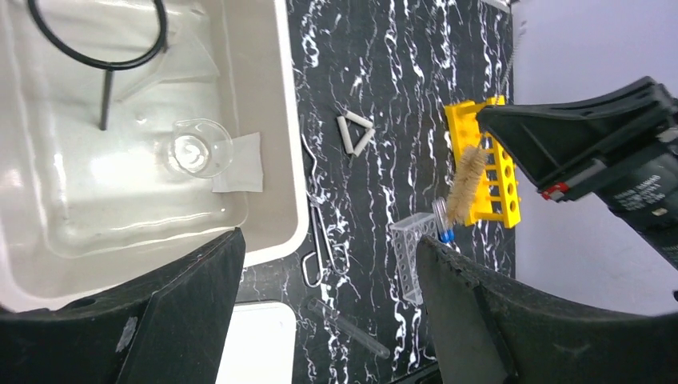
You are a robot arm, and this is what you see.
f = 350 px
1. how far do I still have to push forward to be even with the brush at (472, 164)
6.2 inches
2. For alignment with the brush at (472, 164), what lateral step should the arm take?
right: 5.5 inches
